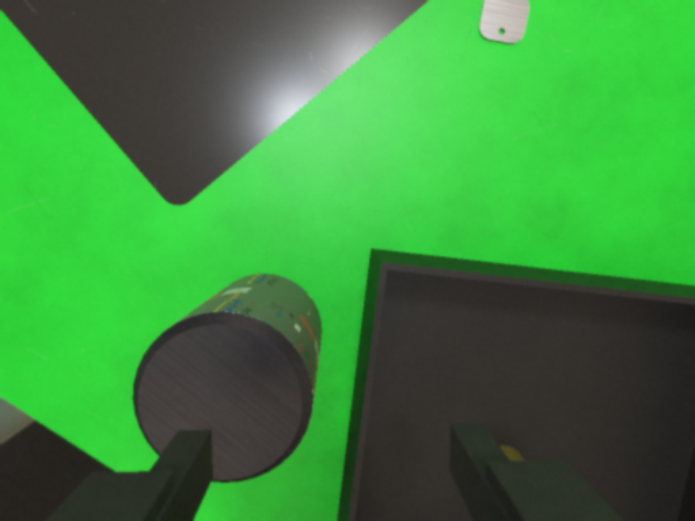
Please compute the straight-line distance between the can at (235, 376) and the key at (504, 21). 25.1 centimetres.
Range to the bin at (520, 383)? 29.1 centimetres.
How far away from the viewer does the key at (504, 21) sit? 26.2 centimetres.
What depth does the camera see point (672, 493) at? 30.3 centimetres.
camera to the can at (235, 376) distance pls 17.5 centimetres.
If you stretched a string from point (644, 69) straight to the bin at (520, 383), how long would it be? 21.2 centimetres.
